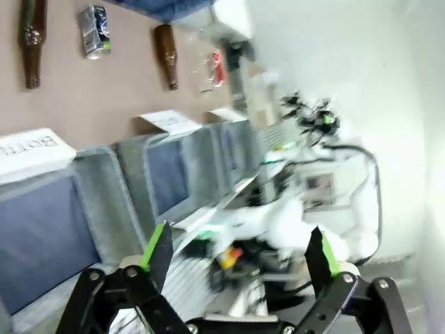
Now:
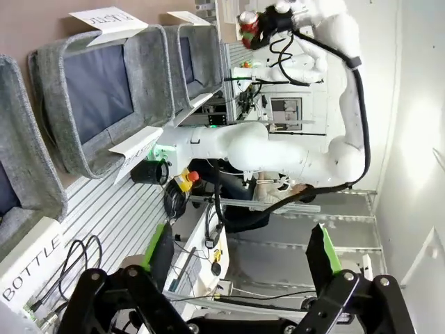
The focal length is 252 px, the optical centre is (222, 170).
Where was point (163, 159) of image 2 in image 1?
[208, 239]
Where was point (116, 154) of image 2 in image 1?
[179, 229]
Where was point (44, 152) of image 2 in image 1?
[134, 222]
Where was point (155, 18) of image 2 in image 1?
[199, 114]
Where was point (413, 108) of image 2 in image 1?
[439, 163]
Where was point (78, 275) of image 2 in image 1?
[133, 332]
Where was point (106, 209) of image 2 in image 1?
hidden
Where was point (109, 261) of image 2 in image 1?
hidden
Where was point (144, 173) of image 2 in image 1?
[194, 249]
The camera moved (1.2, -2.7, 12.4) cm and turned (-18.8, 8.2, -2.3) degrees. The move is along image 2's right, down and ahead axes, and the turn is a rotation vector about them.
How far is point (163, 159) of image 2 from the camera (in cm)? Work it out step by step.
In image 1: (208, 239)
Lens distortion: small
Corrected for the turn = (208, 239) rotated by (18.8, -8.2, 2.3) degrees = (171, 154)
Parallax in x = 171 - 163 = 8 px, too small to triangulate
Depth by eye ≈ 82.9 cm
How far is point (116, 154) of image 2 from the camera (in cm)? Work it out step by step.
In image 1: (179, 229)
Lens distortion: too large to triangulate
Depth by eye ≈ 42.8 cm
